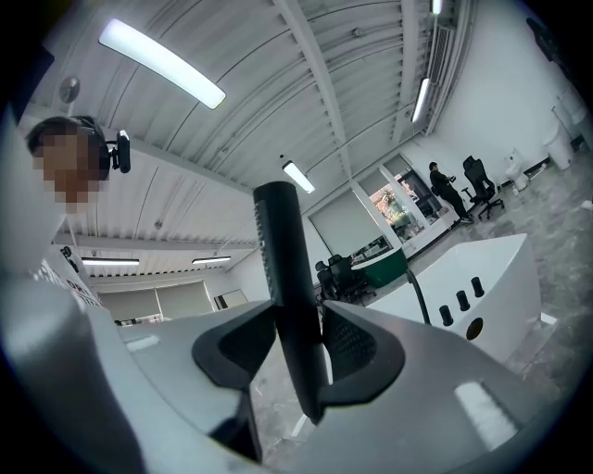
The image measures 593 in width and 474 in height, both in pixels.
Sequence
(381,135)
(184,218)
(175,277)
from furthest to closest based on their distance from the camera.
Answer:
(175,277) → (381,135) → (184,218)

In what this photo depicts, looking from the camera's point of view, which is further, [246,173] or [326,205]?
[326,205]

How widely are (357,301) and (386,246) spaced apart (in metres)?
1.769

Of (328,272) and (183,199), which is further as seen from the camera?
(328,272)

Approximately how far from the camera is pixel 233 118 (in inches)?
47.28

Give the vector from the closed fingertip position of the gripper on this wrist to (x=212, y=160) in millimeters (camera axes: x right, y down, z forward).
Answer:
(-1155, -1010, 1411)

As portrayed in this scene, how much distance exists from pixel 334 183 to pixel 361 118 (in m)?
1.810

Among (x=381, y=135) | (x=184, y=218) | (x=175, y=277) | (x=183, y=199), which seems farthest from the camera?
(x=175, y=277)

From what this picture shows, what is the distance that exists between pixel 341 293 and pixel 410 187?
11.131 feet

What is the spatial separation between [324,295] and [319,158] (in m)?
2.721

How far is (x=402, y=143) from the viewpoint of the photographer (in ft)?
10.258

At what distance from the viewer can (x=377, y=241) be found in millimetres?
3525

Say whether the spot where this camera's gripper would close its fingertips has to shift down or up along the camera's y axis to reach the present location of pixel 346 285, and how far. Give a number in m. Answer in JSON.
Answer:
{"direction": "down", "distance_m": 1.043}

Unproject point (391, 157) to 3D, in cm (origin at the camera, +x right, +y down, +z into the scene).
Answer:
(259.3, -218.9, 331.2)

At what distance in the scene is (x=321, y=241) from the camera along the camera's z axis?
394.3 centimetres

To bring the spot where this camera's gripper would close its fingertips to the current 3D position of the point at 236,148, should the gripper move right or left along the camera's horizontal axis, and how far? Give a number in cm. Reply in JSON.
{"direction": "left", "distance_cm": 84.4}

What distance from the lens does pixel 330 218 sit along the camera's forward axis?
3981 mm

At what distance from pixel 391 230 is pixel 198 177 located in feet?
13.239

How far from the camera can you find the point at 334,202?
3952mm

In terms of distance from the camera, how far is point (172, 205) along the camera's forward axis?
5.472 ft

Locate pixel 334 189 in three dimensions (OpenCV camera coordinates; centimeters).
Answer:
(93.2, -127.2, 383.1)

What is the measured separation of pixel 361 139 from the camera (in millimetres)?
2551

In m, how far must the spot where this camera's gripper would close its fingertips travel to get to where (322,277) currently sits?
2.736

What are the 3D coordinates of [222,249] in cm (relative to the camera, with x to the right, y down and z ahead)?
(-218.8, 44.3, 356.1)

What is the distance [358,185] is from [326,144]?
1740 mm

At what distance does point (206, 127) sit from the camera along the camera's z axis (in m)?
1.114

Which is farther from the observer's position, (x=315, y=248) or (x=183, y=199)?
(x=315, y=248)
